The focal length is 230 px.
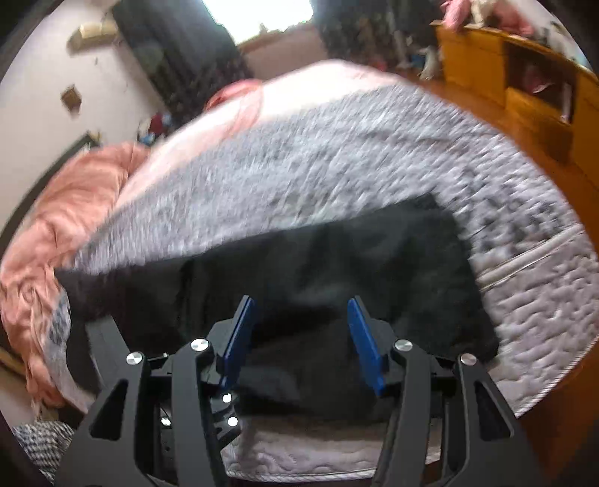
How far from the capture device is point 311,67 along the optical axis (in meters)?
1.057

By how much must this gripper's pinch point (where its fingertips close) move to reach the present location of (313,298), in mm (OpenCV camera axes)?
(11, 10, 71)

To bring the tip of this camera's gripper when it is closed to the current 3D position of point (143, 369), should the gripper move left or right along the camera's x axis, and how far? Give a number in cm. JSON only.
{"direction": "left", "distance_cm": 5.6}

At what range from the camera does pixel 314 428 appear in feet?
0.483

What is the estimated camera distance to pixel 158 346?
0.685 ft

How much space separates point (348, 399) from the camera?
0.149 metres

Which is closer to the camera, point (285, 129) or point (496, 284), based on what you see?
point (496, 284)

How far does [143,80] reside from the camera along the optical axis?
2.010 meters

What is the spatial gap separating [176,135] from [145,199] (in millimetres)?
851

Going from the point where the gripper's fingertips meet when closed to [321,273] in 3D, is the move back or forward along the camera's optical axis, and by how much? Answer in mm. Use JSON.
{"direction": "forward", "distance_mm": 84}

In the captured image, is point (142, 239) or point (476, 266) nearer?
point (476, 266)

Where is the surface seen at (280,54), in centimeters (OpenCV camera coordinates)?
(-26.5, -246.4, 219.7)

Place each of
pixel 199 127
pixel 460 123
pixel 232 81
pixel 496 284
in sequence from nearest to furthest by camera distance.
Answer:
pixel 496 284 → pixel 460 123 → pixel 199 127 → pixel 232 81

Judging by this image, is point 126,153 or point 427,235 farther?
point 126,153

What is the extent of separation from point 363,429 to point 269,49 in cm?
335.1

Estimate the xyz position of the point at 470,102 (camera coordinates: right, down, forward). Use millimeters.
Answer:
(1334, -1128, 1155)

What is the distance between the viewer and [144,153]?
1205mm

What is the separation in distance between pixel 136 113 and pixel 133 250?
2.749 meters

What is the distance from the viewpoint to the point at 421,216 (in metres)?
0.210

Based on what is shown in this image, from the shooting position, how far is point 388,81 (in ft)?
1.729

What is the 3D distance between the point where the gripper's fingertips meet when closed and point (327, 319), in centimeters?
7.1

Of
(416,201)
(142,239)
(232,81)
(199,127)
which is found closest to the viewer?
(416,201)

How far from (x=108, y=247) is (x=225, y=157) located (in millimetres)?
487

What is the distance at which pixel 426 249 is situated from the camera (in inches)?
7.53

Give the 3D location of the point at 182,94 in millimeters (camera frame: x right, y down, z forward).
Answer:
(-1640, -2097, 2360)

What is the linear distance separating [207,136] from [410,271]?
0.867 m

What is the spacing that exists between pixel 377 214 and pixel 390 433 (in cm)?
21.7
